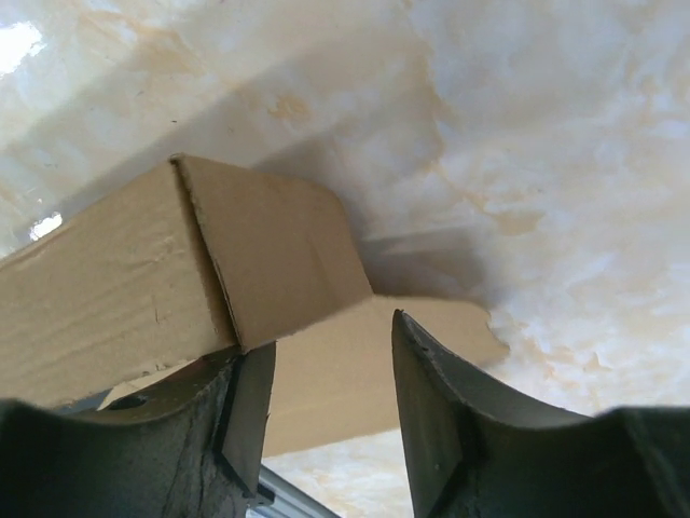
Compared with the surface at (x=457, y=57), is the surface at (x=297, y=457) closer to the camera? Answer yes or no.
no
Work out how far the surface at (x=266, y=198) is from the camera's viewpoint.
133 mm
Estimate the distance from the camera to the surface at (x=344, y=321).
246 mm
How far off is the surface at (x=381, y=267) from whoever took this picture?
216 mm
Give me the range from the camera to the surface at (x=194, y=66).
151 mm
